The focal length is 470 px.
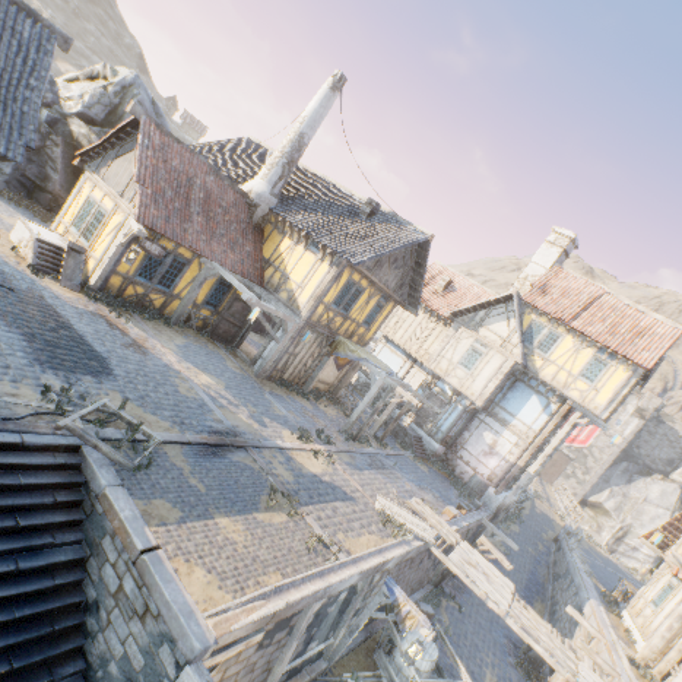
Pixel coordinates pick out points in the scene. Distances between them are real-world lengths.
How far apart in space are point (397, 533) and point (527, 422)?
13619 mm

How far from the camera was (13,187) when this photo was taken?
18879 millimetres

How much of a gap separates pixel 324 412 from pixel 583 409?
13.0 metres

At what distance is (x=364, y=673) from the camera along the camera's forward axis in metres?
12.2

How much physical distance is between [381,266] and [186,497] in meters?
13.5

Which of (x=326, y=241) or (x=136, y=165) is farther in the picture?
(x=326, y=241)

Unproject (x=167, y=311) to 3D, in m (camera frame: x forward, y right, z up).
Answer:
(17.60, -6.66, 1.13)

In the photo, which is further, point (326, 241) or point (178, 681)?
point (326, 241)

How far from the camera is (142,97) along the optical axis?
21.7 m

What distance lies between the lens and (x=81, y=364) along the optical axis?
35.1 feet

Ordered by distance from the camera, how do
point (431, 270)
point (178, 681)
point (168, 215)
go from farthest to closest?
point (431, 270) → point (168, 215) → point (178, 681)

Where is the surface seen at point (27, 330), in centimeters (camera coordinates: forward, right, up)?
(1045, -721, 24)

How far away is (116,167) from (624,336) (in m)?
23.7

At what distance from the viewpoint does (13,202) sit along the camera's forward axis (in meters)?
18.6

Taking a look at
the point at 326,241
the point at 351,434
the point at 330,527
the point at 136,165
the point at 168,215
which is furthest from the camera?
the point at 351,434

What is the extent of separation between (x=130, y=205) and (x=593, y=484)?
57.2m

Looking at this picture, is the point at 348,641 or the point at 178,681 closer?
the point at 178,681

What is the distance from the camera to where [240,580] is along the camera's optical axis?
7.87 metres

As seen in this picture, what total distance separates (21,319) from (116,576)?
22.3 ft

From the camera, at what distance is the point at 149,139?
49.8ft

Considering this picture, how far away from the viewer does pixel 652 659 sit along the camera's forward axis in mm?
18698

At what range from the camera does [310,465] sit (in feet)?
46.7

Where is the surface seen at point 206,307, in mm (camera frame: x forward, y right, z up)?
(18850, -5505, 1381)
